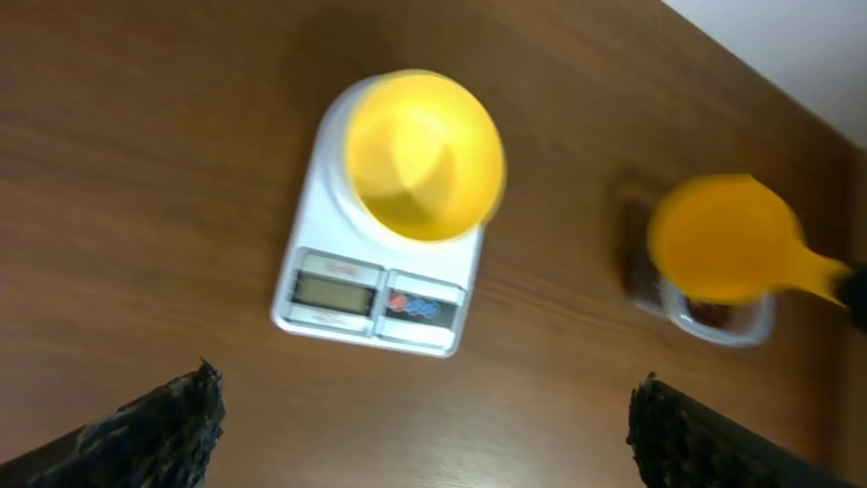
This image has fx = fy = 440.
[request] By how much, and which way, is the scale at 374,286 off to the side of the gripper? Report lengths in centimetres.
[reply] Left: 5 centimetres
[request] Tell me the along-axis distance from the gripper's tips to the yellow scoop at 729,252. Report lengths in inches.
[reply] 6 inches
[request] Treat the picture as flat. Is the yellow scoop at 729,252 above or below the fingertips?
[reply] Above
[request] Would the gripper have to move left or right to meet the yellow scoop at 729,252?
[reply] Right
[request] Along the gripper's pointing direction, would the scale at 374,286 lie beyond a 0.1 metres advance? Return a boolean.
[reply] True
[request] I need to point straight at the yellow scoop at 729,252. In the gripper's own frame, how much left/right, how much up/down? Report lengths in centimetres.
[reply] Right: 16 centimetres, then down: 4 centimetres
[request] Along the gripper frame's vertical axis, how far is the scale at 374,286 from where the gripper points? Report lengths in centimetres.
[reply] Down: 11 centimetres
